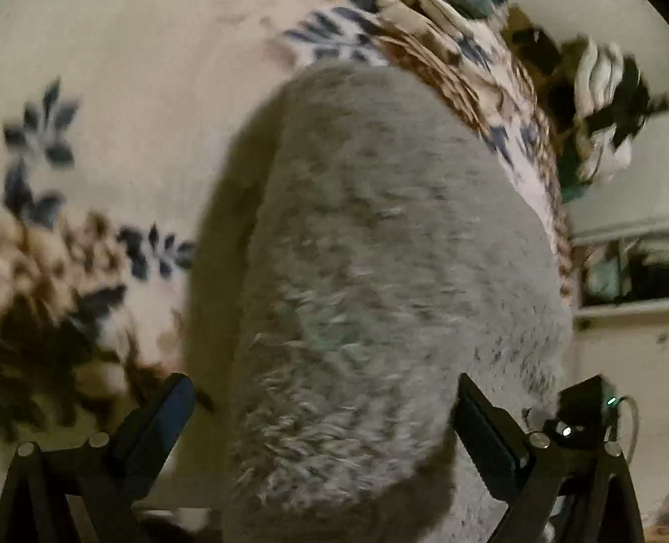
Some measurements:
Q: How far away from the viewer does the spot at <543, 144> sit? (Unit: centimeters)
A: 37.6cm
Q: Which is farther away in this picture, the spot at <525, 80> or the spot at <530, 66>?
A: the spot at <530, 66>
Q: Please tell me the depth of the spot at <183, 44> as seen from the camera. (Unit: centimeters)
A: 13.1cm
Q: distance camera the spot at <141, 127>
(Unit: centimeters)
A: 11.3cm
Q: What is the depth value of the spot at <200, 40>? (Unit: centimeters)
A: 13.8cm
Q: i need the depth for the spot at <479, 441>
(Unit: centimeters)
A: 8.1cm
